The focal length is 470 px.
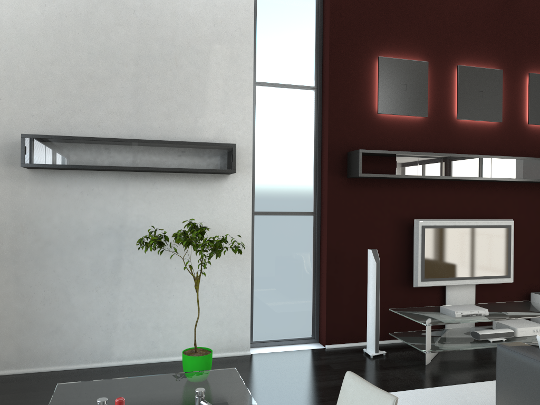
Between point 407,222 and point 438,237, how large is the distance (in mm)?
395

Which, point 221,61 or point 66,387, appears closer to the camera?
point 66,387

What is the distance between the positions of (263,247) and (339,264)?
0.92 m

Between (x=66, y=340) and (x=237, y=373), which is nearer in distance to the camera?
(x=237, y=373)

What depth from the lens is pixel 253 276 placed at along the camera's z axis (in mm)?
5406

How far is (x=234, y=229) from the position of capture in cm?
512

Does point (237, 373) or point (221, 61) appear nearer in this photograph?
point (237, 373)

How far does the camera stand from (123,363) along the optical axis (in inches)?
188

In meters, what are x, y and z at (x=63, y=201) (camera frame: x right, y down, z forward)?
(-2.05, -0.01, 4.64)

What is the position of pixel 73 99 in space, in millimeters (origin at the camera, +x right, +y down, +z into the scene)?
(-1962, -1022, 4658)

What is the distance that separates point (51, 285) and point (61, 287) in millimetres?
95

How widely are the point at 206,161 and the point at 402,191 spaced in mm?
2460

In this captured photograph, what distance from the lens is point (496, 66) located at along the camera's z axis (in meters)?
6.07

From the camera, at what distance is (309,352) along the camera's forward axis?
5.27m

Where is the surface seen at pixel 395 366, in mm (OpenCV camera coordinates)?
(1293, 1696, 4827)

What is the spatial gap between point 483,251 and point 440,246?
0.64 meters

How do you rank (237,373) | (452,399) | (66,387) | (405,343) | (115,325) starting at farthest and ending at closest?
1. (405,343)
2. (115,325)
3. (452,399)
4. (237,373)
5. (66,387)

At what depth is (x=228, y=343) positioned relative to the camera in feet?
16.8

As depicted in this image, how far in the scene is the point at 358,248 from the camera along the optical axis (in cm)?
553

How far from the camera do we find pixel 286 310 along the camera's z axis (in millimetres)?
5516

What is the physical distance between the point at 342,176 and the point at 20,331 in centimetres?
374

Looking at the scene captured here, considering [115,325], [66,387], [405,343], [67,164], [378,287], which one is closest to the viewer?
[66,387]

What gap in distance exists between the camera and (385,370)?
4.70 meters
